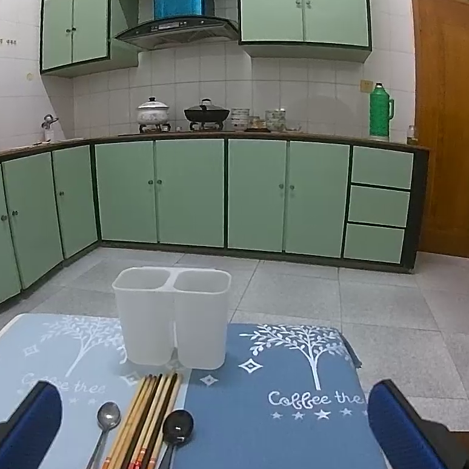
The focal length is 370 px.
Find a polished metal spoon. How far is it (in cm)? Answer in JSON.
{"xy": [108, 417], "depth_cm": 40.6}
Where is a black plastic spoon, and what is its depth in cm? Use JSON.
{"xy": [178, 425], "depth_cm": 38.9}
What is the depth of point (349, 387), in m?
0.457
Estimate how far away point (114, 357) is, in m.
0.529
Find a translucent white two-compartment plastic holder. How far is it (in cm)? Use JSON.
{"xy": [168, 308], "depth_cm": 47.1}
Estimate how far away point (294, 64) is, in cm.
225.7
